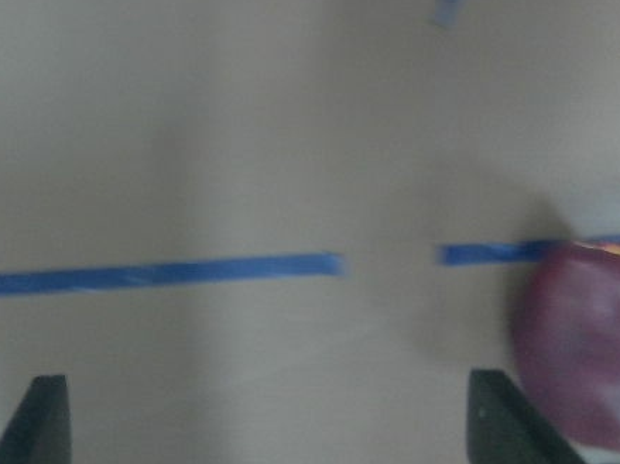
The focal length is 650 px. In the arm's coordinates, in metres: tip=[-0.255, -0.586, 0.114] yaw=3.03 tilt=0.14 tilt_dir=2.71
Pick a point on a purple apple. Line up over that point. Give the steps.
Purple apple: pixel (568, 298)
Where the gripper would land: (205, 241)
Gap right in the picture ≈ 0.164 m
Gap up in the picture ≈ -0.033 m
Picture right, in the arm's axes = (cos(yaw), sin(yaw)) = (cos(3.03), sin(3.03)) = (-0.994, 0.111)
Picture up, in the arm's axes = (-sin(yaw), cos(yaw)) = (-0.111, -0.994)
Move = gap right * picture right + gap up * picture up = 0.164 * (-0.994, 0.111) + (-0.033) * (-0.111, -0.994) = (-0.159, 0.051) m
New position = tip + move = (-0.255, -0.586) + (-0.159, 0.051) = (-0.414, -0.535) m
Length of the move = sqrt((-0.159)^2 + 0.051^2) = 0.167 m
Lined up to begin with (within 0.02 m)? 0.167 >= 0.02, so no
